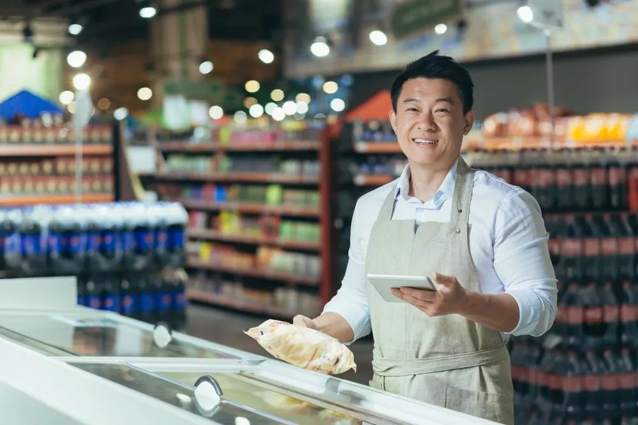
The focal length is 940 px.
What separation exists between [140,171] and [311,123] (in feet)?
9.40

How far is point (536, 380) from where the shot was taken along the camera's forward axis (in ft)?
17.8

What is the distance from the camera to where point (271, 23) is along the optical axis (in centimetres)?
1880

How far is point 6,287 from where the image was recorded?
12.1 ft

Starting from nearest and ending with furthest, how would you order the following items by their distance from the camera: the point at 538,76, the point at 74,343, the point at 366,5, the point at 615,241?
the point at 74,343, the point at 615,241, the point at 538,76, the point at 366,5

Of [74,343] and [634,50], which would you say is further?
[634,50]

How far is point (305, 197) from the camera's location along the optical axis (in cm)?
1012

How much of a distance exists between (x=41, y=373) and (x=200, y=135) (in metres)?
9.73

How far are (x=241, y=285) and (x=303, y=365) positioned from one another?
8.91 meters

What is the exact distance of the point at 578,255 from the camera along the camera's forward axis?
211 inches

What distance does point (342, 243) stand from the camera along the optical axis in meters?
9.31

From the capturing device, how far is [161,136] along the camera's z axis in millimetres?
12906

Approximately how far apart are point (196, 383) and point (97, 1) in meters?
15.2

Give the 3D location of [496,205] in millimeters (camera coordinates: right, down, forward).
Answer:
(475, -19, 2527)

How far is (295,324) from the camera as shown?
2557mm

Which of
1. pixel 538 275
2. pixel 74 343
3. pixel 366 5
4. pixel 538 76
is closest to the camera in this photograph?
pixel 538 275

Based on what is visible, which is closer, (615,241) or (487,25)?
(615,241)

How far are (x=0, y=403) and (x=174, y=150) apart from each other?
9929 millimetres

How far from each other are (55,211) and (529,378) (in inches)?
141

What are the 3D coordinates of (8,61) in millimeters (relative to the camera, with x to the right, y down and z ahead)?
(-5804, -2827, 17609)

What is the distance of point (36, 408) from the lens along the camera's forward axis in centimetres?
272

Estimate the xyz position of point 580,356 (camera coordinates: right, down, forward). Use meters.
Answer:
(1.49, 0.82, 5.37)
